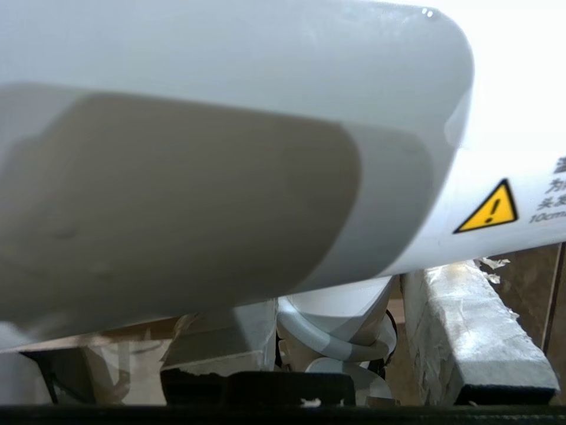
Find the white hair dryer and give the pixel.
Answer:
(190,177)

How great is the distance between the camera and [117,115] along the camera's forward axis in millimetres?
50

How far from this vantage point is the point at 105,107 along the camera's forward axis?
4.9 cm

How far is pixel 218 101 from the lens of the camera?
51 millimetres

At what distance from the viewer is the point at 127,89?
48mm

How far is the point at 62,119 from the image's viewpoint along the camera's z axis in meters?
0.049

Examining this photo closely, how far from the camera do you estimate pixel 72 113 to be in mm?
48

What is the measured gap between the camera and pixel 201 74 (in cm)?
4.9
